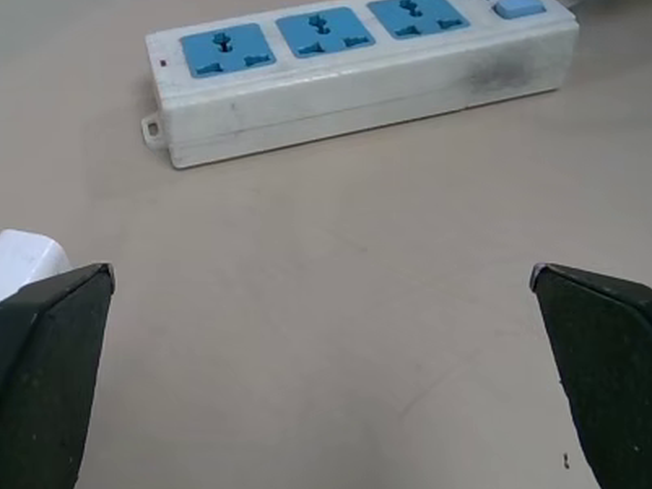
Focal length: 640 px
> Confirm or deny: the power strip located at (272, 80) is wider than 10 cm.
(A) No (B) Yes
(A)
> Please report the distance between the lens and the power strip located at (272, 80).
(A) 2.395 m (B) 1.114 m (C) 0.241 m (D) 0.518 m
(C)
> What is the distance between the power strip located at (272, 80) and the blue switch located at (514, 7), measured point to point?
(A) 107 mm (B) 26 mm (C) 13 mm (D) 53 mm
(A)
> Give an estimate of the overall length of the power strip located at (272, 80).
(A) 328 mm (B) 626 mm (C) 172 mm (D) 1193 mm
(C)
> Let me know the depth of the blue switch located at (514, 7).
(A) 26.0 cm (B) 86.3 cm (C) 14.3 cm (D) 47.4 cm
(A)
